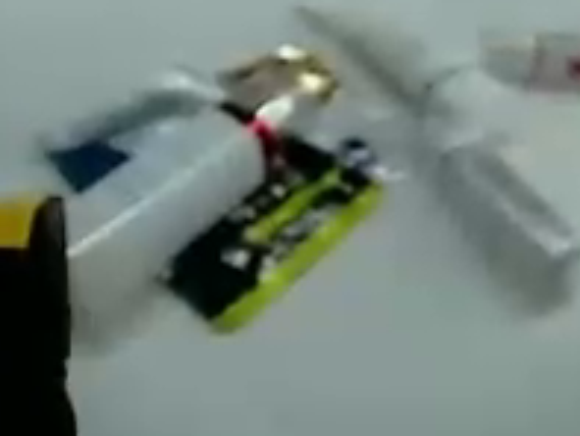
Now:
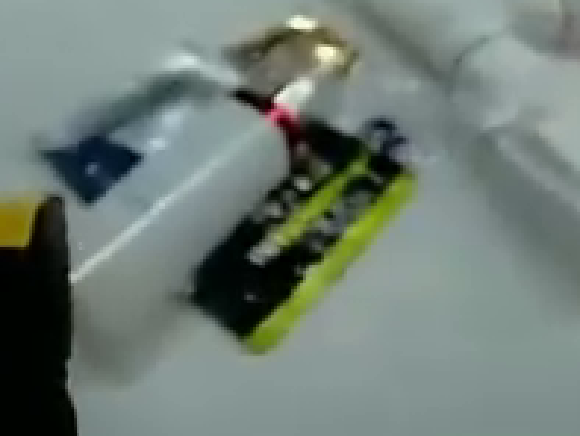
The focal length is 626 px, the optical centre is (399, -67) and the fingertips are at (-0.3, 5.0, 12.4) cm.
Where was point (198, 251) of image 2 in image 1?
[177, 243]
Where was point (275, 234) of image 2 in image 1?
[249, 233]
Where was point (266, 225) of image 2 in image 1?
[241, 225]
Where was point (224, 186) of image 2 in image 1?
[205, 187]
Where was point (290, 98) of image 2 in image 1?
[270, 113]
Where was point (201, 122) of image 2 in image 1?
[189, 131]
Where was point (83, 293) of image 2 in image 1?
[75, 278]
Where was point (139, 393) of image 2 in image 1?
[115, 364]
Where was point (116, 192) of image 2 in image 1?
[106, 183]
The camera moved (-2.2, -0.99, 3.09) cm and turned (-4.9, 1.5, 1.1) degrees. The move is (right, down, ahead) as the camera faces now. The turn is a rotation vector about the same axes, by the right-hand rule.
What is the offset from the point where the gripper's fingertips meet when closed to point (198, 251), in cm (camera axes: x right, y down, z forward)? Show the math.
In image 1: (177, 243)
Lens distortion: large, but it has little effect on this depth
Without the rotation = (177, 243) rotated by (4.9, -1.5, -1.1) degrees = (173, 186)
Shift in y = 186 − 251 = -65 px
Pixels from centre = 186 − (-67) = 253 px
Depth = (focal length × move down − pixels from centre × move ahead) / shift = (626 × (-0.99) − 253 × 3.09) / (-65) = (-619.74 − 781.77) / (-65) = -1401.51 / (-65) = 21.6 cm
Right of the camera ≈ -7.9 cm
Down from the camera ≈ 12.7 cm
Offset = (right, down, depth) − fingertips = (-7.9, 12.7, 21.6) − (-0.3, 5.0, 12.4) = (-7.6, 7.7, 9.2) cm
Would the fingertips close on that exact spot? no
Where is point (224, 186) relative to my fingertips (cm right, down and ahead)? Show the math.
In image 1: (205, 187)
Lens distortion: large, but it has little effect on this depth
Without the rotation = (205, 187) rotated by (4.9, -1.5, -1.1) degrees = (197, 132)
Shift in y = 132 − 186 = -54 px
Pixels from centre = 132 − (-67) = 199 px
Depth = (focal length × move down − pixels from centre × move ahead) / shift = (626 × (-0.99) − 199 × 3.09) / (-54) = (-619.74 − 614.91) / (-54) = -1234.65 / (-54) = 22.9 cm
Right of the camera ≈ -7.1 cm
Down from the camera ≈ 10.2 cm
Offset = (right, down, depth) − fingertips = (-7.1, 10.2, 22.9) − (-0.3, 5.0, 12.4) = (-6.8, 5.2, 10.5) cm
Would the fingertips close on that exact spot? no
